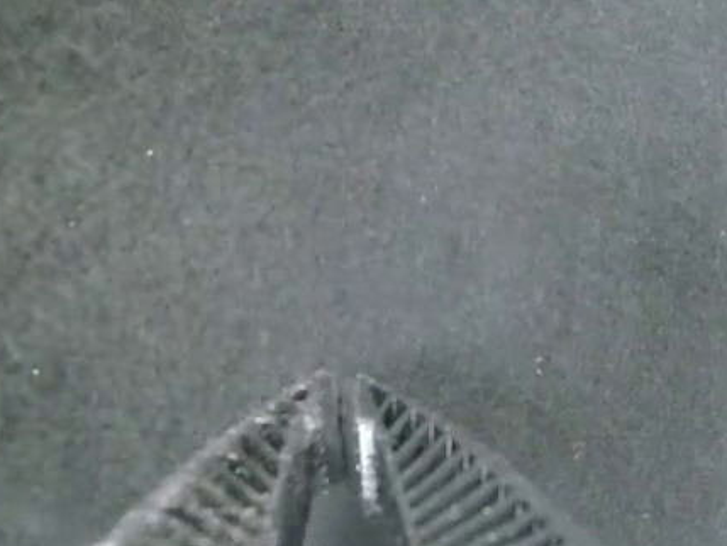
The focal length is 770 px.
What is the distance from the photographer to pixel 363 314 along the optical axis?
160 millimetres

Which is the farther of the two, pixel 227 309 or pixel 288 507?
pixel 227 309

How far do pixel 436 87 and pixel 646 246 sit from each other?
0.065 m

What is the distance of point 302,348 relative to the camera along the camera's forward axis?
155 millimetres

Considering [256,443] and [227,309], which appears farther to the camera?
[227,309]

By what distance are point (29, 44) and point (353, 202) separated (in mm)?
68

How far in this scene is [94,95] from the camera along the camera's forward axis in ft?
0.496

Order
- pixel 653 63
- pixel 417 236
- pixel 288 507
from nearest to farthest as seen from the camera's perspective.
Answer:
pixel 288 507 < pixel 417 236 < pixel 653 63

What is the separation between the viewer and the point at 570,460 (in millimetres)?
170

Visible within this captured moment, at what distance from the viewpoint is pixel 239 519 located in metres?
0.095

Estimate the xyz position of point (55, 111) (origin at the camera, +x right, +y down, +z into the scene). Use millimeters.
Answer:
(-58, -30, 148)

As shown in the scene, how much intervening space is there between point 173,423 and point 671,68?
15.2 centimetres

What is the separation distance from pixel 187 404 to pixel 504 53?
0.108m

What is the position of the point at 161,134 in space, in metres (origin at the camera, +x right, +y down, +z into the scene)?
(-0.039, -0.027, 0.154)

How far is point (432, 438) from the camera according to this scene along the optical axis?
0.115 meters

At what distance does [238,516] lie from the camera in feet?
0.315

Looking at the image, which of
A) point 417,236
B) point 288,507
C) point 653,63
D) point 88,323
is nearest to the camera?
point 288,507

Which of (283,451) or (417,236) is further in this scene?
(417,236)

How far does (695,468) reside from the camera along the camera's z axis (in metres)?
0.180

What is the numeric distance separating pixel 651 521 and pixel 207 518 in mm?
119

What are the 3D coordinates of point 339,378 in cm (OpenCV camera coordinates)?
(-0.5, 2.2, 15.6)

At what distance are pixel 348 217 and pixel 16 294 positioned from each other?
6.5 centimetres

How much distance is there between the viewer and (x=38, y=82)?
0.149 meters
